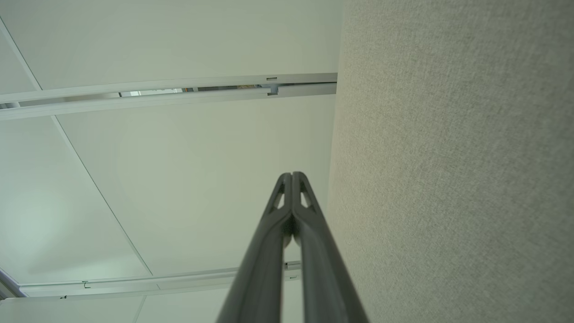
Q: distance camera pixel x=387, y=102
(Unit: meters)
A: 0.261 meters
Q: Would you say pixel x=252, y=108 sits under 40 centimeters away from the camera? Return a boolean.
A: false
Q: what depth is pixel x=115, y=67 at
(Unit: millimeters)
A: 672 millimeters
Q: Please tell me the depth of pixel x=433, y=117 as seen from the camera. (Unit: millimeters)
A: 190 millimeters
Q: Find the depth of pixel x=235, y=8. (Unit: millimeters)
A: 634 millimeters
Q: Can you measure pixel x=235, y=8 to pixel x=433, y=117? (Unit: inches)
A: 25.8 inches
